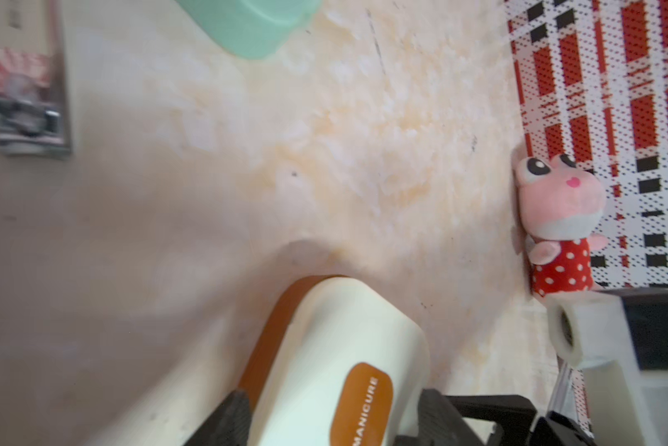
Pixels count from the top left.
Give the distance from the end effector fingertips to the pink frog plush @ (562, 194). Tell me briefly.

Estimated at 38.7 centimetres.

